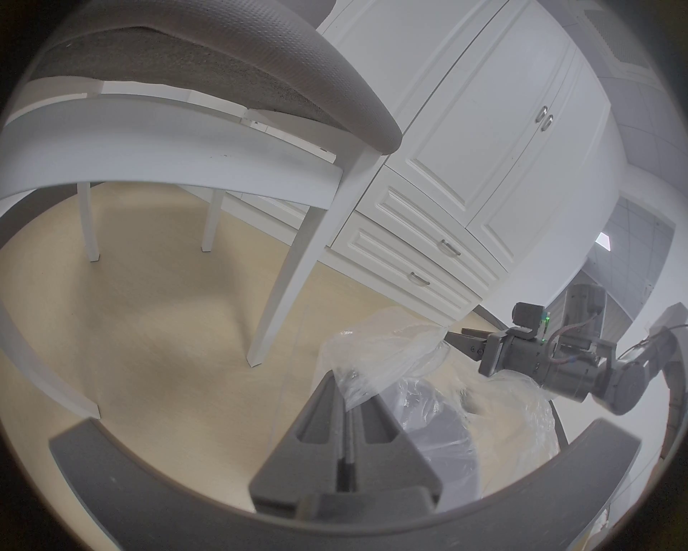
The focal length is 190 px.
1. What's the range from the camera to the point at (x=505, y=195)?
about 54.1 cm
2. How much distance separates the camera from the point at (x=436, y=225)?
about 62.9 cm
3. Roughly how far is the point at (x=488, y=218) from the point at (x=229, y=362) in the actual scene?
about 93.5 cm
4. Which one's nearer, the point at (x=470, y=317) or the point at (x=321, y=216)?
the point at (x=321, y=216)
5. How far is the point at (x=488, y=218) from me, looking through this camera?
about 60.0 cm
